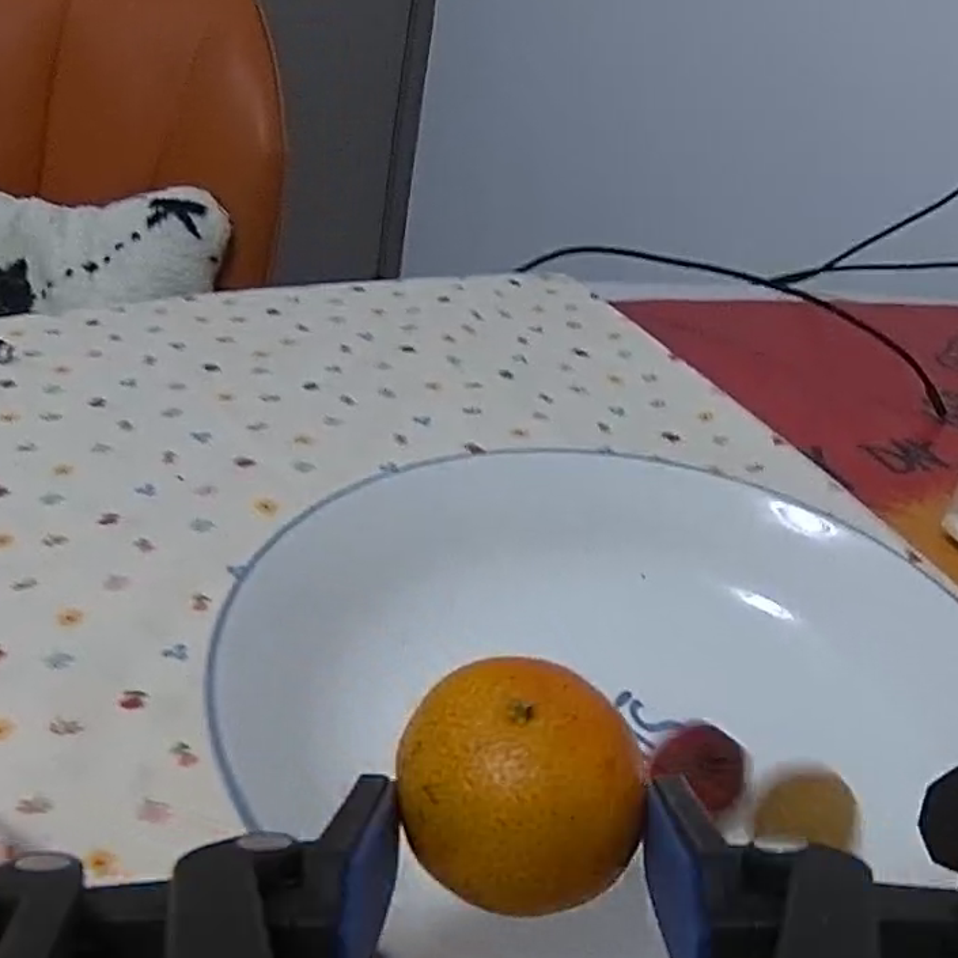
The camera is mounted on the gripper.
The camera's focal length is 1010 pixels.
With the gripper camera view in mind, would the orange @ (518, 765) be narrower than 2 centimeters?
no
Keeping the orange @ (518, 765) where it is, which way must the white plate @ (699, 593) be moved to reach it, right or left?
left
If the orange @ (518, 765) stays put, does the white plate @ (699, 593) need a nudge closer to the camera or farther from the camera to meet it?
closer
With respect to the picture, does the orange @ (518, 765) head down or up to reach the white plate @ (699, 593)?
up
